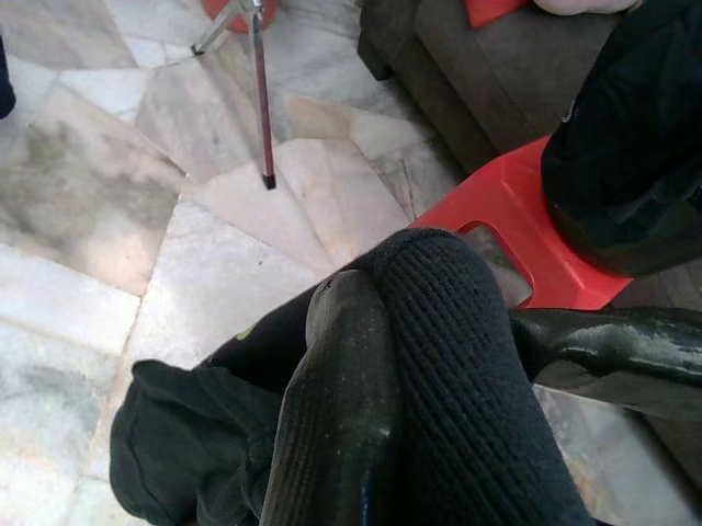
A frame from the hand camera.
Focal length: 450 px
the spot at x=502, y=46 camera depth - 92 cm
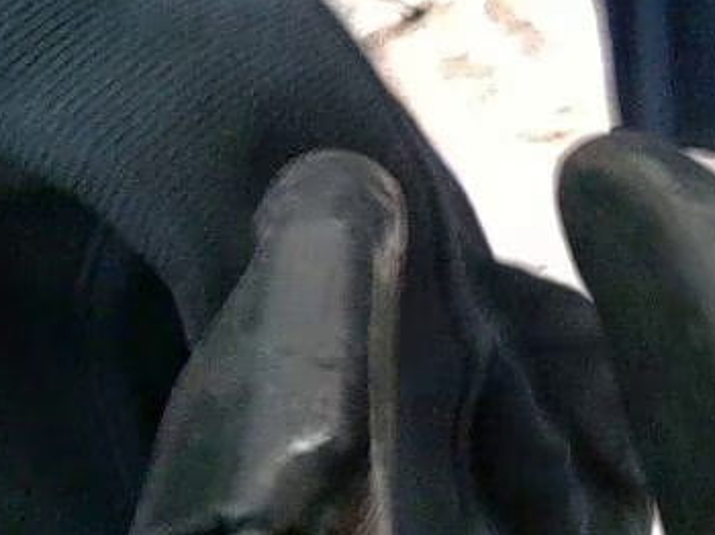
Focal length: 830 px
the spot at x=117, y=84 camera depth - 8 cm
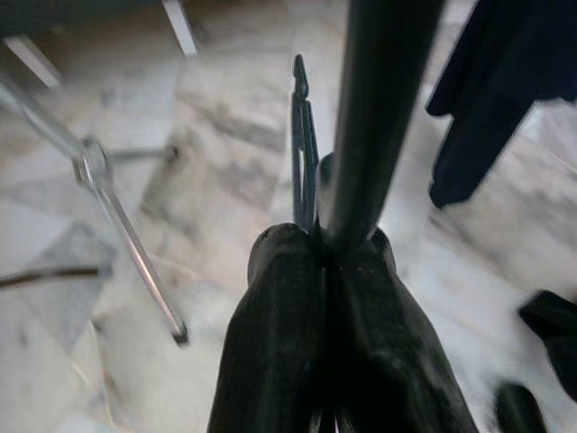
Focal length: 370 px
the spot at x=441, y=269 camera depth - 70 cm
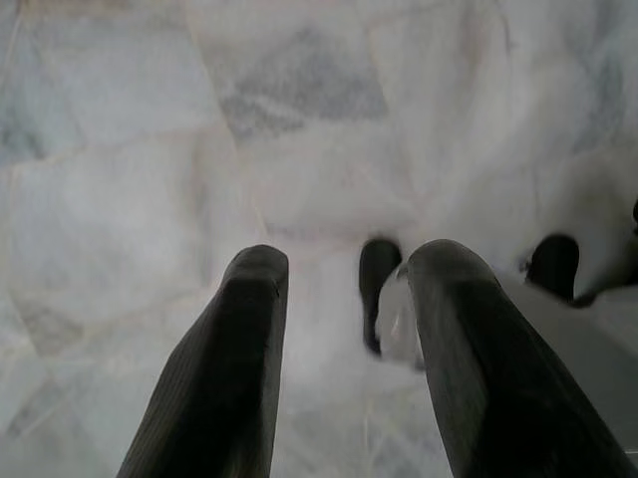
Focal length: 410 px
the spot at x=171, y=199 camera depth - 65 cm
